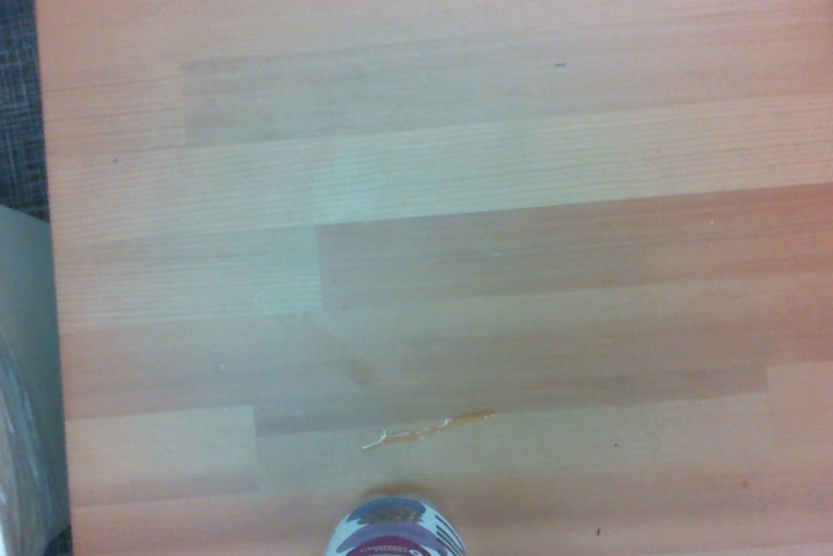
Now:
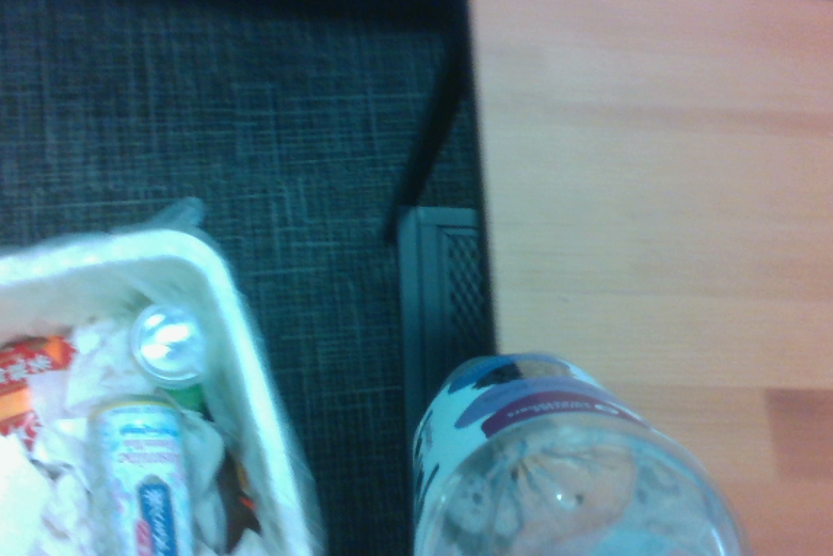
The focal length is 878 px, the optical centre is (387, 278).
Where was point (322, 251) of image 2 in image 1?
hidden
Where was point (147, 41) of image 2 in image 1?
out of view
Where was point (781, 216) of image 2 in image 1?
[356, 47]
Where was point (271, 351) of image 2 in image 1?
hidden
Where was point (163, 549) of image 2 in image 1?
out of view
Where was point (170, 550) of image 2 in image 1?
out of view
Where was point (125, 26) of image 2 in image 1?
out of view
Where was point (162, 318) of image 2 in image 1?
out of view
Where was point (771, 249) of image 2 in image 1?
[344, 86]
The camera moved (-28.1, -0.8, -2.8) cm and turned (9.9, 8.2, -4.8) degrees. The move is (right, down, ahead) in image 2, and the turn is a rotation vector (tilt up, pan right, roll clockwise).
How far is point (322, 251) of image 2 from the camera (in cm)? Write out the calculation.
Same point in image 1: hidden, so can't triangulate
Depth by eye: about 93.9 cm
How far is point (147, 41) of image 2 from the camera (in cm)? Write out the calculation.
Same point in image 1: out of view, so can't triangulate
Depth by eye: about 95.9 cm
